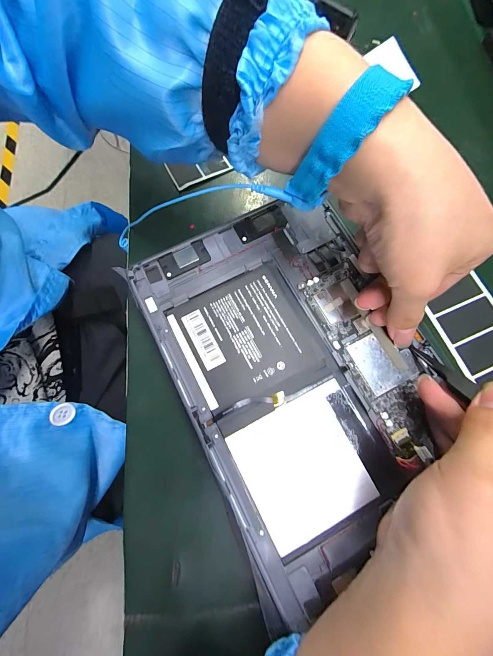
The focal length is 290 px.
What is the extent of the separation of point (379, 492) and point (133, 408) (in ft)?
0.58

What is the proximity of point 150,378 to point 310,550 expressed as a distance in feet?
0.52

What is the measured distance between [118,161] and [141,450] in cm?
133.4

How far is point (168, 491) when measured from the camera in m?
0.20

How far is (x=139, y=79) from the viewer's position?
13.9 cm

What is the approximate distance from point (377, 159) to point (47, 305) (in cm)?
30.7

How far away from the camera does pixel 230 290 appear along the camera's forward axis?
0.702ft

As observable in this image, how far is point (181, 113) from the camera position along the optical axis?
152 mm

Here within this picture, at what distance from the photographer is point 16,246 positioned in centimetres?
31.1

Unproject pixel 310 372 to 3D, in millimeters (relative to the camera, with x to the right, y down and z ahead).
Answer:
(44, 31, 198)

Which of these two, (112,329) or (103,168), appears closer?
(112,329)

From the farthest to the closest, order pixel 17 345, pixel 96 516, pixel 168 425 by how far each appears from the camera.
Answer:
pixel 96 516
pixel 17 345
pixel 168 425

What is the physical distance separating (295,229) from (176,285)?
10.3 cm

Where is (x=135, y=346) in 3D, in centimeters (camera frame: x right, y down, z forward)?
(-9.0, 1.5, 23.6)

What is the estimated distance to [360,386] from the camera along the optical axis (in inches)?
7.73

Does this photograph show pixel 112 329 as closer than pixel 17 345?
No

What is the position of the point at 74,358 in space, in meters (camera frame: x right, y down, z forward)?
(-0.212, 0.038, 0.358)

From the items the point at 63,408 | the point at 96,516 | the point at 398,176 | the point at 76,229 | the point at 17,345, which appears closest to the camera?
the point at 398,176

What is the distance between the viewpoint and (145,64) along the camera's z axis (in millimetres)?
136

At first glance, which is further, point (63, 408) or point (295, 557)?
point (63, 408)

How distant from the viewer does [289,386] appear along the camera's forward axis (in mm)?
195

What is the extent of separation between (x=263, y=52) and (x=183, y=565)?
0.28 meters

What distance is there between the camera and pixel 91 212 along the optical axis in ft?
1.41
